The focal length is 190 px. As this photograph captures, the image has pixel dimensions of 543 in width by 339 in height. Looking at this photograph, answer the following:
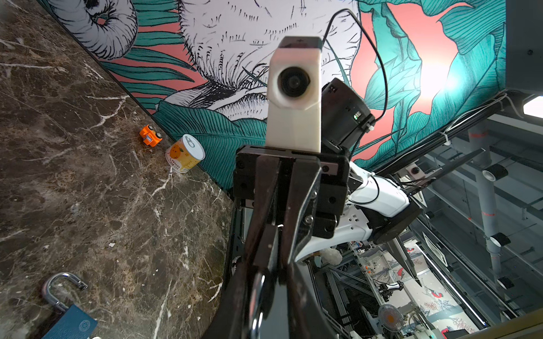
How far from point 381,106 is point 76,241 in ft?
2.56

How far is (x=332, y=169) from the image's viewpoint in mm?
169

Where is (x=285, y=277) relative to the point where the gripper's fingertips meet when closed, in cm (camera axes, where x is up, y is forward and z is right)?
(-0.2, 0.0, 1.1)

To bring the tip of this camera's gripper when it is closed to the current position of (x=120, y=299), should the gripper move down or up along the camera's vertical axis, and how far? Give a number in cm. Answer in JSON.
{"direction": "down", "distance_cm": 12.0}

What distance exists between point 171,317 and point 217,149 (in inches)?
17.82

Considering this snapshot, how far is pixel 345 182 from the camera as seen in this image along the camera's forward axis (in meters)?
0.17

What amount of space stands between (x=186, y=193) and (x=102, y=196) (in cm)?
18.2

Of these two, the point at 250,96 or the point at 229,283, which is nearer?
the point at 229,283

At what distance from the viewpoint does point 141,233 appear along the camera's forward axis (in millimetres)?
327

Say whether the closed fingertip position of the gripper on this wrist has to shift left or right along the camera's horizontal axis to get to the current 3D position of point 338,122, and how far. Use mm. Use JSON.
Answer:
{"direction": "right", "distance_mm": 81}

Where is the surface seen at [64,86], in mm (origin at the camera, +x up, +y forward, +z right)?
(132, 349, -371)

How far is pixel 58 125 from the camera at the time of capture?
1.002ft

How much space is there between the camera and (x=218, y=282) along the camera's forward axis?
16.19 inches

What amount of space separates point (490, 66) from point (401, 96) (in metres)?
0.27

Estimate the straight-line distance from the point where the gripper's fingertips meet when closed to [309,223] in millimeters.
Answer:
62

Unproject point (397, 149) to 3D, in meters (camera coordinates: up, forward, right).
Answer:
(0.049, 0.705, 0.487)

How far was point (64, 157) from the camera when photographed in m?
0.29

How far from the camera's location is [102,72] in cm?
44.9

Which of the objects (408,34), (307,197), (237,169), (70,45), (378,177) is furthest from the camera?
(408,34)

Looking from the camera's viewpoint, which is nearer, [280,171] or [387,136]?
[280,171]

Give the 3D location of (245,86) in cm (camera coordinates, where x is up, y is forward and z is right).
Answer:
(21.8, 57.4, -6.3)

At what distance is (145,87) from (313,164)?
609 millimetres

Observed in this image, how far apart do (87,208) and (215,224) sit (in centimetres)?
27.6

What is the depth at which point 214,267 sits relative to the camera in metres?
0.42

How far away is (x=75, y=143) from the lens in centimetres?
31.2

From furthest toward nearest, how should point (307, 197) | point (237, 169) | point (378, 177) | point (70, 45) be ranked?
point (70, 45) → point (378, 177) → point (237, 169) → point (307, 197)

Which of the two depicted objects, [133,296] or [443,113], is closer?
[133,296]
